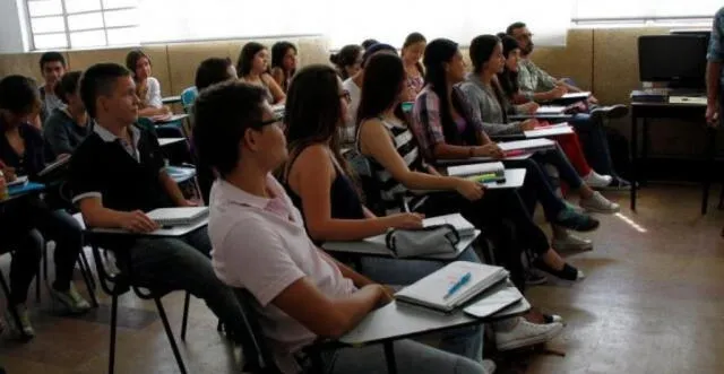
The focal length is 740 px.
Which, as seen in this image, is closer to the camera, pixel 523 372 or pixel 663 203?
pixel 523 372

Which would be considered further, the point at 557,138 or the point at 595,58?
the point at 595,58

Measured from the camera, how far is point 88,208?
256 cm

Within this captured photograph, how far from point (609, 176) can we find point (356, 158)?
2.41 metres

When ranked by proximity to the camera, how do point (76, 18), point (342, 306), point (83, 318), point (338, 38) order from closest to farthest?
1. point (342, 306)
2. point (83, 318)
3. point (338, 38)
4. point (76, 18)

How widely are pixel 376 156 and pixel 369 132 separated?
99 millimetres

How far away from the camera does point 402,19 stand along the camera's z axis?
6461 millimetres

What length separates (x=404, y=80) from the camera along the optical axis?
2959mm

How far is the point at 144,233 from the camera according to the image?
2371 millimetres

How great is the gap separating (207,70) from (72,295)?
1.32 meters

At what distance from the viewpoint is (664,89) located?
17.0 ft

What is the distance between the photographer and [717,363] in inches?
106

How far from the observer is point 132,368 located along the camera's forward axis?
2.96 m

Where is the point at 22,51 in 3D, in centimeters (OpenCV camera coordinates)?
(-388, -155, 847)

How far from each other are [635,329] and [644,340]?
11 centimetres

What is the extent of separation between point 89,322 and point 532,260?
6.94 feet

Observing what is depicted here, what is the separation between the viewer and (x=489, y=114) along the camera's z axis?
167 inches

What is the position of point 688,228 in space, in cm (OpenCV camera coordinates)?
(190, 24, 431)

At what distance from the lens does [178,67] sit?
7.51 meters

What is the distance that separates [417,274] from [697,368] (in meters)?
1.12

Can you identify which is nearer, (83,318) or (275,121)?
(275,121)

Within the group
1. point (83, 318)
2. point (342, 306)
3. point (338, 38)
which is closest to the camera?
point (342, 306)

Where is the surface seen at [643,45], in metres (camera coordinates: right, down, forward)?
(1.98, -1.00, 5.24)
